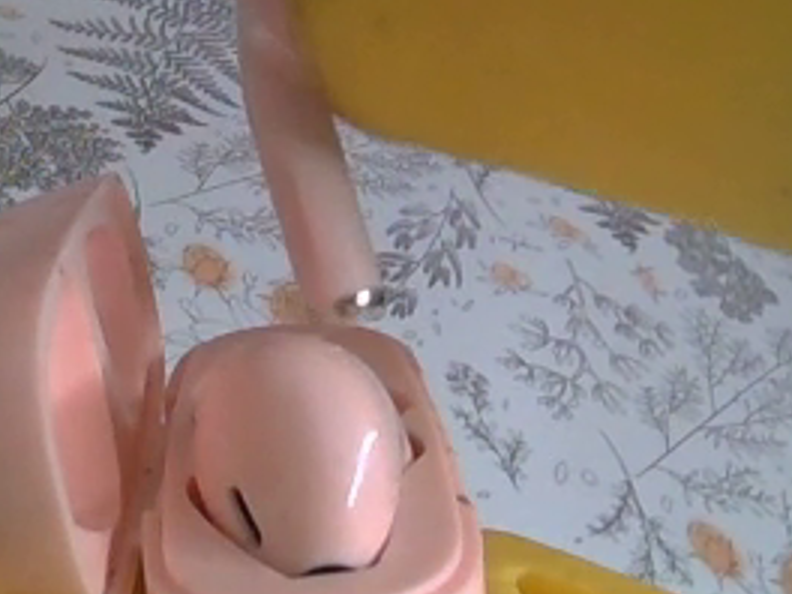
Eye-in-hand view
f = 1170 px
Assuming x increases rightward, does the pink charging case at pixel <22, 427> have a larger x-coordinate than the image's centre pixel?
No
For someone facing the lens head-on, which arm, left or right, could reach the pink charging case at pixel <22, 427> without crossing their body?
Right
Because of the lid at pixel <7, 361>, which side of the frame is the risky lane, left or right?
Left
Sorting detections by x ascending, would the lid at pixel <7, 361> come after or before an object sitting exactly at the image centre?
Before
